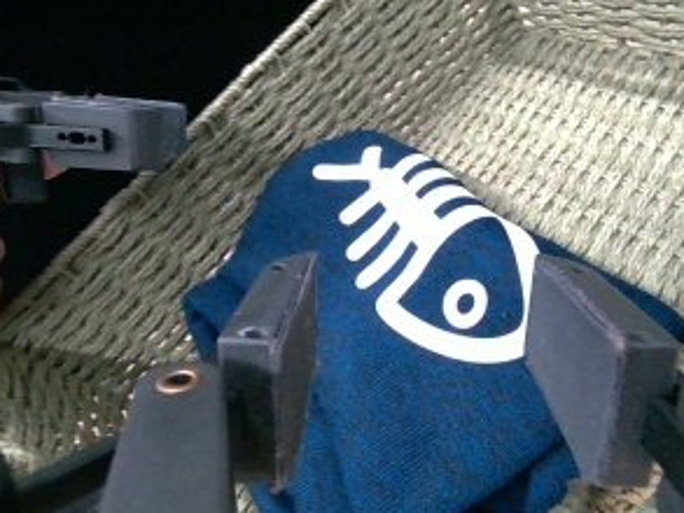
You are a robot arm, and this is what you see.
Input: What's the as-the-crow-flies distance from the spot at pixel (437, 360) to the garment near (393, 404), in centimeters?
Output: about 2.6 centimeters
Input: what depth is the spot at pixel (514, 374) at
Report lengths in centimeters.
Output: about 18.5 centimeters
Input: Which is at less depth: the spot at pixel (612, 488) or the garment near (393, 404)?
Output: the spot at pixel (612, 488)
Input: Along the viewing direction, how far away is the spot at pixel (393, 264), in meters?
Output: about 0.237 meters
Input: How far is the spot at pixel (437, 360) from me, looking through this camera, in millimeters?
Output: about 206 millimeters
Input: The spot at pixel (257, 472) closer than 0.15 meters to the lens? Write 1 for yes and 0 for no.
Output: 1
